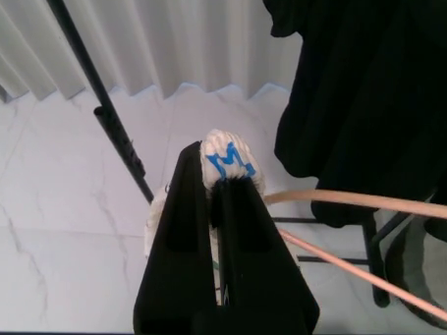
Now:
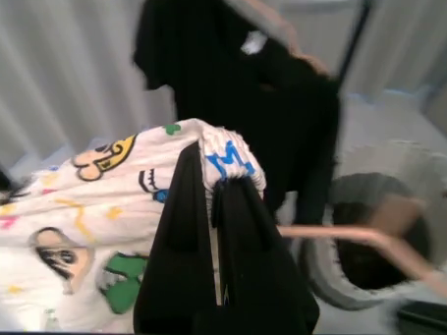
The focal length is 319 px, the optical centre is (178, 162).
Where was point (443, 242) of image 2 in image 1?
out of view
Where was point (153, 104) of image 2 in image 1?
[257, 55]
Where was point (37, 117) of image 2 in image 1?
[134, 51]
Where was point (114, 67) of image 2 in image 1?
[224, 6]
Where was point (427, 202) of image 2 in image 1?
out of view
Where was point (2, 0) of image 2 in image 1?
out of view
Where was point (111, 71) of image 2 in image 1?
[220, 10]
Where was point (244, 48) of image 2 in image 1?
out of view
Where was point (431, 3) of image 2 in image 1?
out of view
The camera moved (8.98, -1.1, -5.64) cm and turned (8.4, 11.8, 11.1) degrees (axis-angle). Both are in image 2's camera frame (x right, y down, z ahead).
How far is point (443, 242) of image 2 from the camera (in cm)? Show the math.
Match in image 1: out of view, so can't triangulate
Estimated depth: about 80.5 cm
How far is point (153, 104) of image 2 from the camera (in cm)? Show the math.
Match in image 1: (257, 55)
Lens distortion: small
Corrected for the turn = (257, 55) rotated by (-8.4, -11.8, -11.1) degrees = (172, 100)
Shift in x = 172 - 153 = 19 px
Pixels from centre = 172 - 178 = -6 px
Depth = (focal length * move right - pixels from centre * move ahead) / shift = (319 * 8.98 - (-6) * (-5.64)) / 19 = (2864.62 - 33.84) / 19 = 2830.78 / 19 = 149.0 cm
